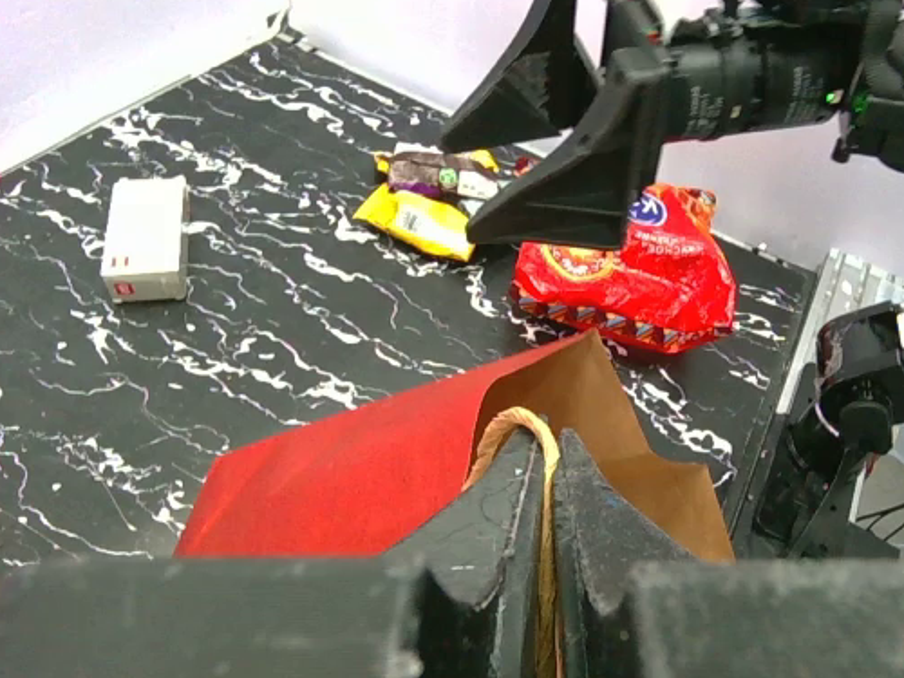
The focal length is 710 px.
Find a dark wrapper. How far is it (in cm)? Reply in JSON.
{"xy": [443, 174], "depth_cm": 67.8}
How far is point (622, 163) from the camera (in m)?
0.33
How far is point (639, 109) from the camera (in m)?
0.30
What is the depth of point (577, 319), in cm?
60.7
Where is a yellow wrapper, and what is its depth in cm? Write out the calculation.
Pixel: (411, 221)
Edge pixels: (409, 246), (424, 198)
Size in pixels = √((424 - 409)² + (246 - 198)²) = 50 px
Physical size ≈ 4.8 cm
Depth = focal length × physical size / size in pixels = 710 × 4.8 / 50 = 68.2 cm
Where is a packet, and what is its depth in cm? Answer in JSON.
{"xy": [624, 279], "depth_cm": 61.3}
